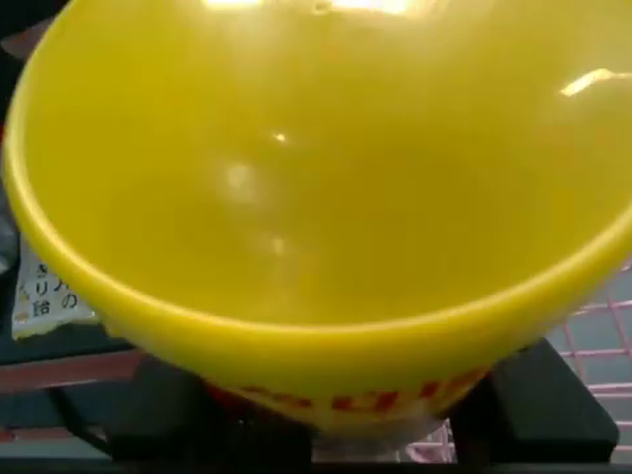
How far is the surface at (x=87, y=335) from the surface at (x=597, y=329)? Approx. 81 centimeters
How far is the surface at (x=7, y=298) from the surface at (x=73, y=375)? Approx. 14 centimeters
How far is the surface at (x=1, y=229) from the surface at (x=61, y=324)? Approx. 19 centimeters
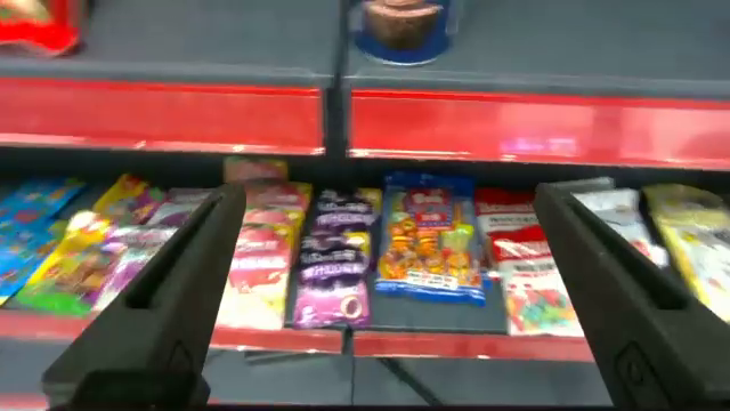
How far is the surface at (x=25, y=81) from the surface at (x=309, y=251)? Approx. 43 centimeters
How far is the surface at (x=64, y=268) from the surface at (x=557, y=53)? Approx. 73 centimeters
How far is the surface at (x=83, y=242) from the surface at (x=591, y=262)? Approx. 74 centimeters
